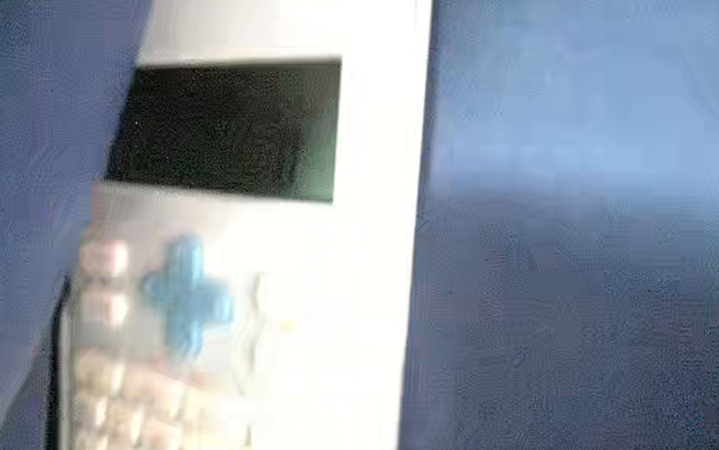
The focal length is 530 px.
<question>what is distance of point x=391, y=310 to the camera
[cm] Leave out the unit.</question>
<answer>8.9</answer>
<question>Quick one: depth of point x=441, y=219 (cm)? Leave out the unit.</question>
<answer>9.5</answer>
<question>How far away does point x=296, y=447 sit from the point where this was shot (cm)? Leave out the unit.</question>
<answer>9.2</answer>
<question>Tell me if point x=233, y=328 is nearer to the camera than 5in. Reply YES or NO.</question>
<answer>YES</answer>
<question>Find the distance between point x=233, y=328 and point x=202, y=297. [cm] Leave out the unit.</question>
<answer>0.9</answer>
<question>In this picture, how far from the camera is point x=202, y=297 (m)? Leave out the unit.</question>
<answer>0.097</answer>
